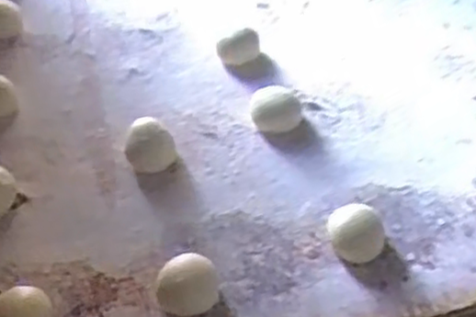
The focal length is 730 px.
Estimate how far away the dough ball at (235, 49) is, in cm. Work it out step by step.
Endpoints: (217, 55), (259, 38)
True span ≈ 3.2 cm
Span in the image = sqrt((259 - 217)^2 + (55 - 38)^2) = 45 px
Distance = focal length * true span / span in the image = 730 * 3.2 / 45 = 51.9 cm
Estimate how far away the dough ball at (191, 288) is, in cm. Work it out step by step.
Endpoints: (189, 252), (188, 316)
True span ≈ 3.4 cm
Span in the image = sqrt((189 - 188)^2 + (316 - 252)^2) = 64 px
Distance = focal length * true span / span in the image = 730 * 3.4 / 64 = 38.8 cm
